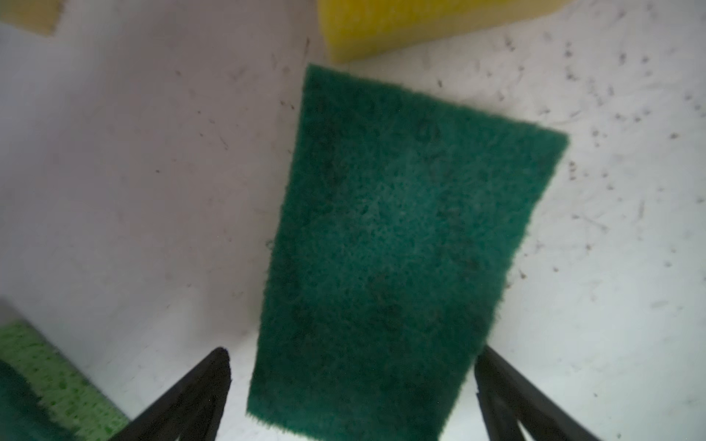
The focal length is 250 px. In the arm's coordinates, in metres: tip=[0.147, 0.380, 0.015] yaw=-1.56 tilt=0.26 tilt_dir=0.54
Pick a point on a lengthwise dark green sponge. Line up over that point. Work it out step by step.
Lengthwise dark green sponge: at (420, 178)
Where the gripper would land: (349, 358)
Gap right in the picture: about 0.021 m
Gap up in the picture: about 0.065 m
Picture right, in the arm's axes = (cos(yaw), sin(yaw)) = (cos(-1.56), sin(-1.56)) = (0.011, -1.000)
Picture up, in the arm's axes = (-sin(yaw), cos(yaw)) = (1.000, 0.011)
Move = gap right * picture right + gap up * picture up = 0.021 * (0.011, -1.000) + 0.065 * (1.000, 0.011) = (0.065, -0.020) m
Goal = tip + move = (0.147, 0.380) + (0.065, -0.020) = (0.212, 0.360) m
Length of the move = sqrt(0.065^2 + (-0.020)^2) = 0.068 m
Lined up before moving (within 0.02 m)? 0.068 >= 0.02, so no
